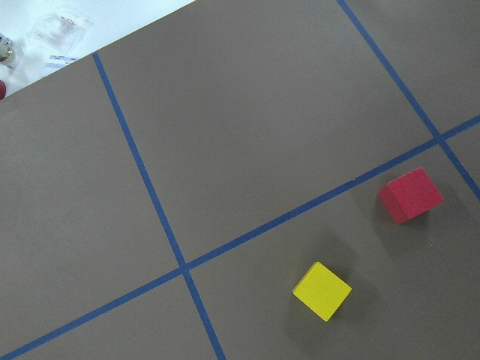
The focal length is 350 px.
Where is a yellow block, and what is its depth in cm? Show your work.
Pixel: (320, 289)
Opposite edges: (308, 307), (334, 275)
Size in the image = sqrt((334 - 308)^2 + (307 - 275)^2) = 41 px
Physical size: about 4.9 cm
Distance = focal length * physical size / size in the image = 350 * 4.9 / 41 = 41.8 cm
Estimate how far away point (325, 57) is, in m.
0.54
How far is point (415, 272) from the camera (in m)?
0.45
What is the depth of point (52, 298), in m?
0.50
